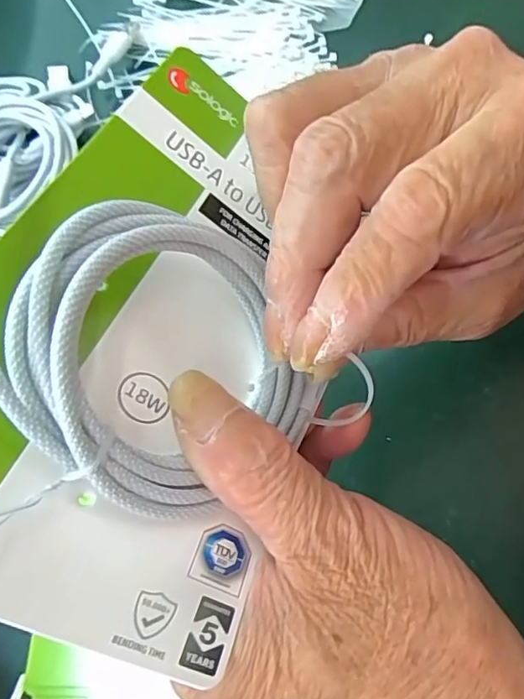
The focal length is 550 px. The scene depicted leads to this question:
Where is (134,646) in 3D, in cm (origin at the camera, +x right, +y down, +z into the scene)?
(-2.9, 7.1, 12.9)

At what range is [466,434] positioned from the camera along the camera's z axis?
10.63 inches

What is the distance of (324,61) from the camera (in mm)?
358

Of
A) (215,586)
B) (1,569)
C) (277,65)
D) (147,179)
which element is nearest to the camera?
(1,569)

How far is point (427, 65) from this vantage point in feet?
0.482

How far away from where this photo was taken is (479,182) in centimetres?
12.7

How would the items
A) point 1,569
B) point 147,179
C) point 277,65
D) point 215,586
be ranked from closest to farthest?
1. point 1,569
2. point 215,586
3. point 147,179
4. point 277,65

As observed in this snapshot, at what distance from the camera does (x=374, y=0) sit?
36.4 cm

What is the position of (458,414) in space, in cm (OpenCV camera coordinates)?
(10.4, 3.6, 27.3)

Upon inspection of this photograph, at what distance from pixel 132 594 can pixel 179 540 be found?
0.018m

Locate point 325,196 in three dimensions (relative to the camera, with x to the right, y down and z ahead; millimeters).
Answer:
(17, -36, 140)

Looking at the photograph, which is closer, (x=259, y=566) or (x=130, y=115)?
(x=259, y=566)

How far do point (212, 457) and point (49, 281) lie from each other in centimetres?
5.7

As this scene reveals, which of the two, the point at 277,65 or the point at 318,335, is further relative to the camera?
the point at 277,65

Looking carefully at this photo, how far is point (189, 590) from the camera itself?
14.3 centimetres

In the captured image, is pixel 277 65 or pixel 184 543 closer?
pixel 184 543

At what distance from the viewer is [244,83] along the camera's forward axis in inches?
14.40

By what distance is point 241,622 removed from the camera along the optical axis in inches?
5.63

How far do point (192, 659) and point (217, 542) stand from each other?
0.100ft

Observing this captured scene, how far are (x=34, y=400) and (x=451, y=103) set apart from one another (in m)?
0.124

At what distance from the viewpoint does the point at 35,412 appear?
0.134 meters

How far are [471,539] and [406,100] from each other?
201mm
